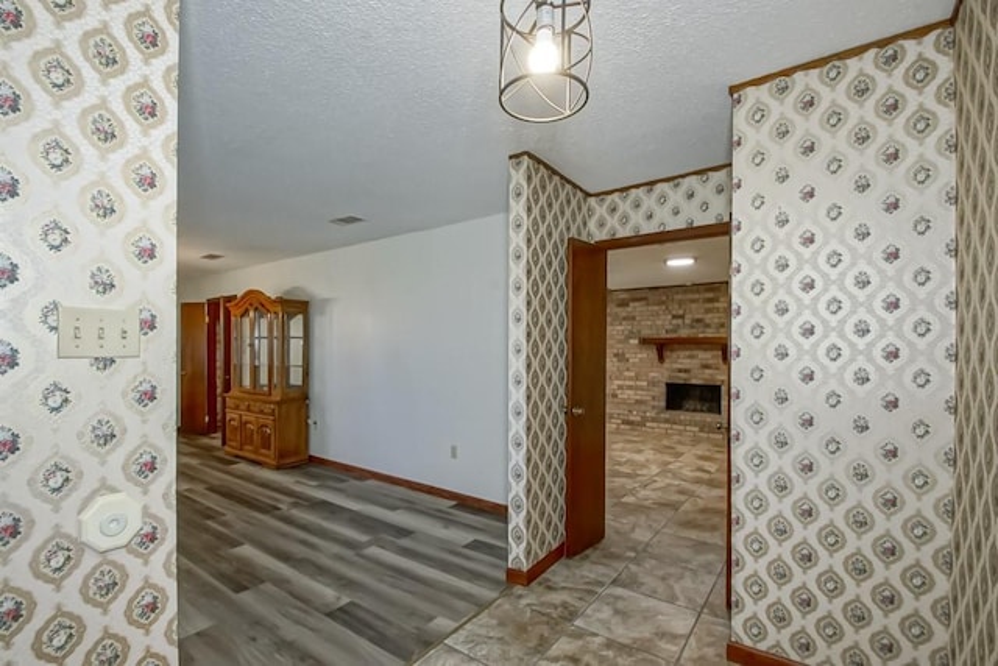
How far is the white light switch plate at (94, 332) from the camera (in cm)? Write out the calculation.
Opposite edges: (57, 333), (140, 333)
Physical size ≈ 18.3 cm
Size in the image = 140 − 57 = 83 px
Focal length ≈ 450 px
Depth = focal length × physical size / size in the image = 450 × 18.3 / 83 = 99.2 cm
